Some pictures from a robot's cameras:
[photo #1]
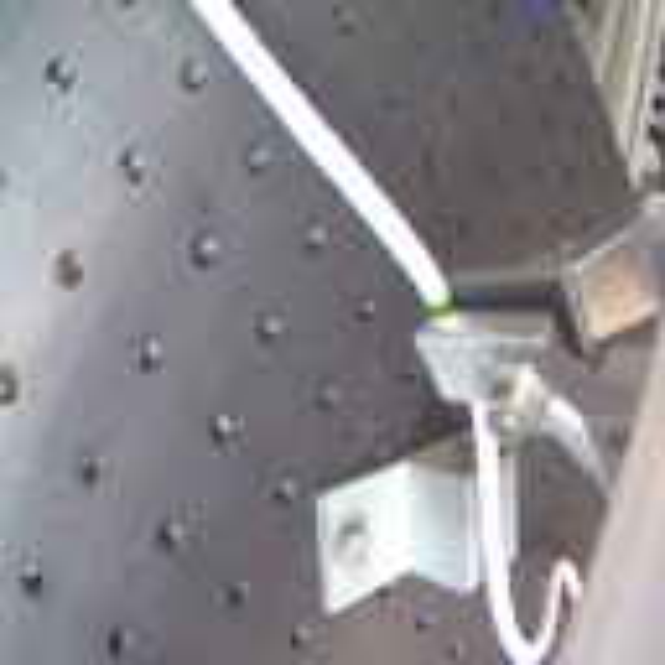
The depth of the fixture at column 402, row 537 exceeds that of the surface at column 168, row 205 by 0.046m.
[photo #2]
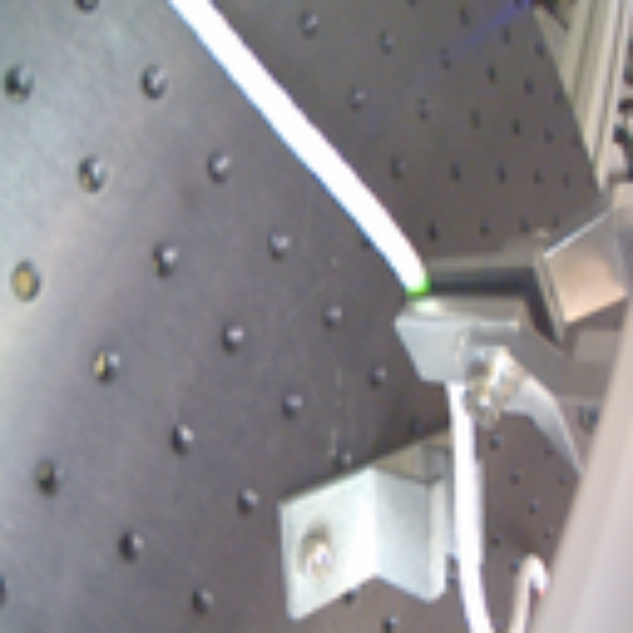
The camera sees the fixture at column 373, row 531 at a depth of 0.173m.
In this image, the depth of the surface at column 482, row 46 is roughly 0.219m.
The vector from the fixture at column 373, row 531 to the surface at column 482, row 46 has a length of 0.164m.
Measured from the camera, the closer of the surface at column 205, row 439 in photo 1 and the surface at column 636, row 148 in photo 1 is the surface at column 205, row 439 in photo 1.
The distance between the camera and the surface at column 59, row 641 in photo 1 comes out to 0.118m.
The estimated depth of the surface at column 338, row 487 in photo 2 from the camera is 0.164m.
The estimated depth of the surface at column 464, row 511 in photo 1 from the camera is 0.163m.
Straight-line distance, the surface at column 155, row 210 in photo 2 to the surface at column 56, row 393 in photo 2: 0.043m.
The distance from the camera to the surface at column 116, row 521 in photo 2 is 0.124m.
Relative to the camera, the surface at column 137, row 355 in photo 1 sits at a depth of 0.133m.
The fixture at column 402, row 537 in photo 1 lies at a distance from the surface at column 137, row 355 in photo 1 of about 0.100m.
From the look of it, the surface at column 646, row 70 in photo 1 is 0.362m from the camera.
